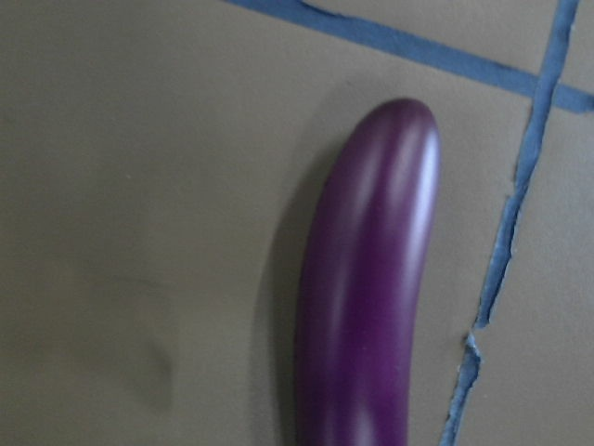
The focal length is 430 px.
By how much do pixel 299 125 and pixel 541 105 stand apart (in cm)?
10.4

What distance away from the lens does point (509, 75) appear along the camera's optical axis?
18.0 cm

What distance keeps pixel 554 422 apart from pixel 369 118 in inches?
6.41

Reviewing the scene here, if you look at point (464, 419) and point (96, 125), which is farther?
point (464, 419)

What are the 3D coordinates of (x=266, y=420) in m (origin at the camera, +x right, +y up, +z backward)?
(-0.012, -0.079, -0.175)

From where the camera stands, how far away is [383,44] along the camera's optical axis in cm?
17.1

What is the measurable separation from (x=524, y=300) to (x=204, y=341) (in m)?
0.138

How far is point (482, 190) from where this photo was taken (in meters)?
0.182

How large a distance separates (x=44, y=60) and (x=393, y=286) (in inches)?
5.82

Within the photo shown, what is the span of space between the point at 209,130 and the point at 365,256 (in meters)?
0.076

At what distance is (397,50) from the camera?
172 millimetres

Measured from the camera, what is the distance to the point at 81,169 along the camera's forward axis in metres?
0.160

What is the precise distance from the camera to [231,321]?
17.1 cm

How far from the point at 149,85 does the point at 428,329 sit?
0.486 ft

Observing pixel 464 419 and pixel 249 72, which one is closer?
pixel 249 72

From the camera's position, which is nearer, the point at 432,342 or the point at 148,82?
the point at 148,82

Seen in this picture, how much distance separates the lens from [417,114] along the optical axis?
0.148m

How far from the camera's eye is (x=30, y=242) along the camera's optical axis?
0.521 ft

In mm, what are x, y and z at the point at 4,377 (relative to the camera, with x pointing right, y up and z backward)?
(-110, -57, -161)

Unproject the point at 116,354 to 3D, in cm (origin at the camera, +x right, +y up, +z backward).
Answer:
(-7.0, -5.0, -16.6)

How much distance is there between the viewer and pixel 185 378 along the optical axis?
6.68 inches
